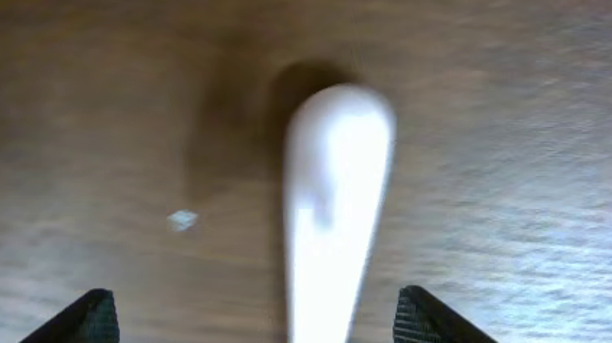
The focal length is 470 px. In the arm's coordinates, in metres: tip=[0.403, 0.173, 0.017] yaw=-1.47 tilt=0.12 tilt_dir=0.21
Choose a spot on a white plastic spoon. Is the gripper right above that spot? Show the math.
White plastic spoon: pixel (342, 124)
Going straight down, the gripper lands at: (258, 247)
Error right in the image ~ 0.019 m
Error up in the image ~ 0.034 m
Image right, in the arm's axes = (cos(yaw), sin(yaw)) = (cos(-1.47), sin(-1.47)) = (0.101, -0.995)
Image up, in the arm's axes = (-sin(yaw), cos(yaw)) = (0.995, 0.101)
Move = error right * image right + error up * image up = 0.019 * (0.101, -0.995) + 0.034 * (0.995, 0.101) = (0.036, -0.015) m
Target = tip + move = (0.403, 0.173) + (0.036, -0.015) = (0.439, 0.158) m
Length of the move = sqrt(0.036**2 + (-0.015)**2) = 0.039 m
Lined up (within 0.02 m)? 0.039 >= 0.02, so no
